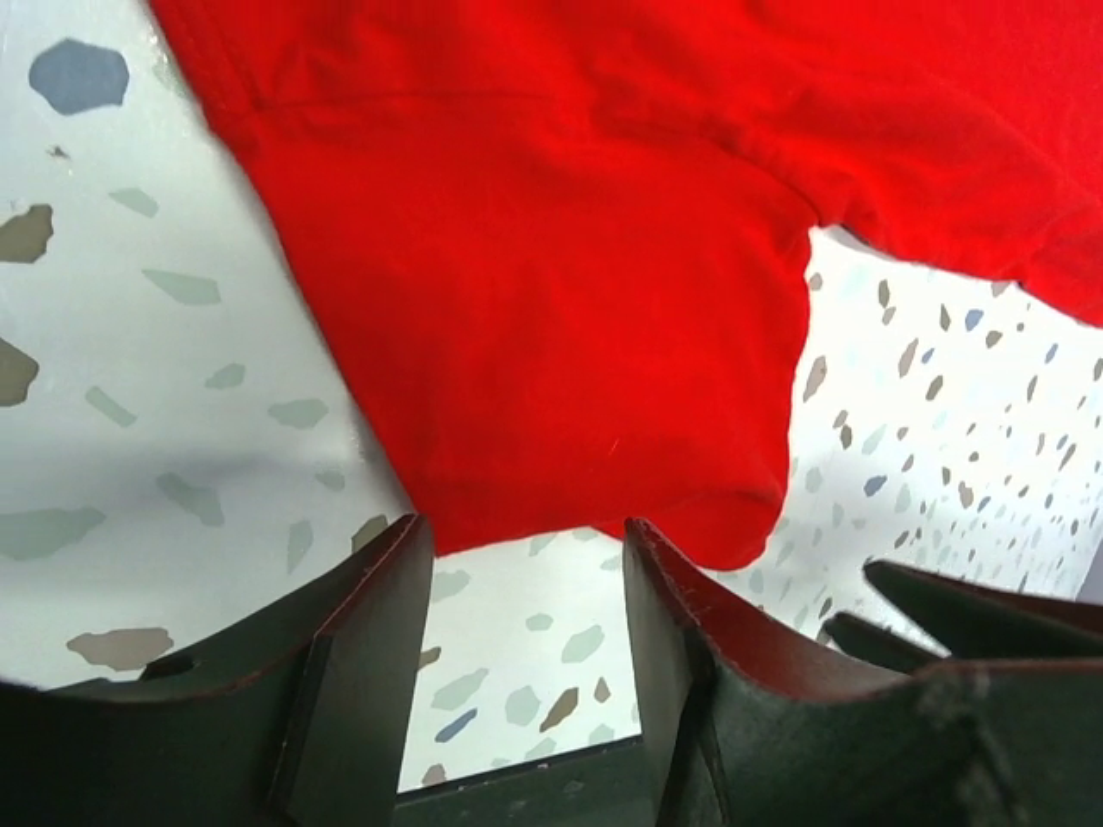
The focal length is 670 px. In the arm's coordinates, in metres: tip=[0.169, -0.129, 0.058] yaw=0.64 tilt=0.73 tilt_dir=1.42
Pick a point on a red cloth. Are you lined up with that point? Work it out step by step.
Red cloth: at (545, 207)
Going straight down, the gripper lands at: (432, 452)
Gap right in the image: about 0.036 m
Gap up in the image: about 0.065 m
Image right, in the arm's axes = (cos(yaw), sin(yaw)) = (cos(0.64), sin(0.64)) = (0.802, 0.597)
Image up, in the arm's axes = (-sin(yaw), cos(yaw)) = (-0.597, 0.802)
Move = gap right * image right + gap up * image up = 0.036 * (0.802, 0.597) + 0.065 * (-0.597, 0.802) = (-0.010, 0.074) m
Goal = tip + move = (0.169, -0.129) + (-0.010, 0.074) = (0.159, -0.055) m
Length of the move = sqrt((-0.010)^2 + 0.074^2) = 0.075 m
Lined up (within 0.02 m)? 0.075 >= 0.02, so no
